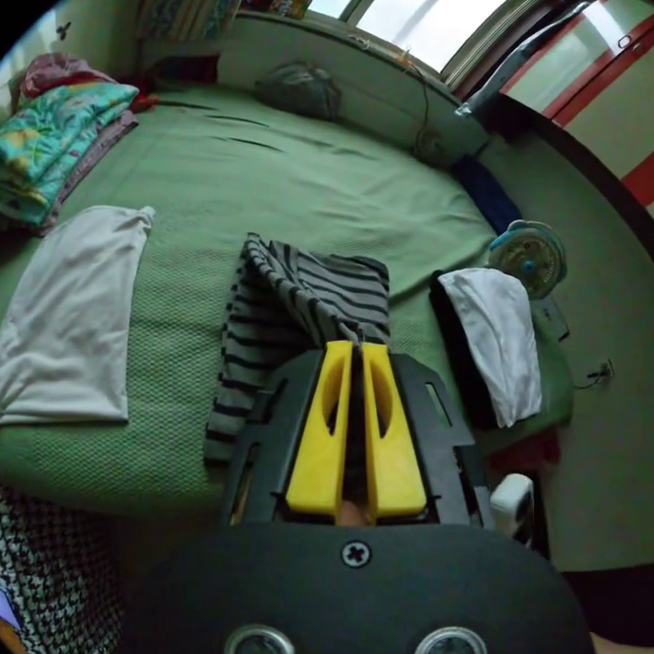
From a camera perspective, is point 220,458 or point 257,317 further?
point 257,317

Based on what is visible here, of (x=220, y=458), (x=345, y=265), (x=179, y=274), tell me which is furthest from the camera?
(x=345, y=265)

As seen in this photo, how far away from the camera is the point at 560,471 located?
3.195ft

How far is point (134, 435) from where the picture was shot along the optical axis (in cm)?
33.0

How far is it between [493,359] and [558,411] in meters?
0.783

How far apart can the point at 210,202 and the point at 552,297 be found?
1.769 m

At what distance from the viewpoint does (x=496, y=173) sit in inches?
61.85

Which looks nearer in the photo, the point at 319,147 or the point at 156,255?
the point at 156,255

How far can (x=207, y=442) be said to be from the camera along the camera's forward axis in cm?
36.8

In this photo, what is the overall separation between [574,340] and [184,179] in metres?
1.947

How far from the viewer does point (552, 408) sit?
78.6cm

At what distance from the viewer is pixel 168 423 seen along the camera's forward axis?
1.183ft

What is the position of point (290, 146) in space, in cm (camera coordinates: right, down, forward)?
(-16.6, -73.6, 93.4)

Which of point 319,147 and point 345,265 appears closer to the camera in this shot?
point 345,265

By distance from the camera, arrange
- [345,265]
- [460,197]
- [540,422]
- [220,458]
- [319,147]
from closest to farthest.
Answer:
[220,458]
[345,265]
[540,422]
[319,147]
[460,197]

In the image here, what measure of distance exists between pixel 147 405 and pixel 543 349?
1457 millimetres

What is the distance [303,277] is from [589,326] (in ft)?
5.223

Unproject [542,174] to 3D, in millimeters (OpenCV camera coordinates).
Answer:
(1439, -1142, 1251)

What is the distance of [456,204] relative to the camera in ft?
4.337

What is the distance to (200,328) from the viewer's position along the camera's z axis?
1.449ft

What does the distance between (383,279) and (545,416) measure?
34.15 inches

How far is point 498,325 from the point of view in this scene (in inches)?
21.25

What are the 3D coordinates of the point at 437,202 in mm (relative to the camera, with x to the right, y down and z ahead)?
(552, -669, 1204)
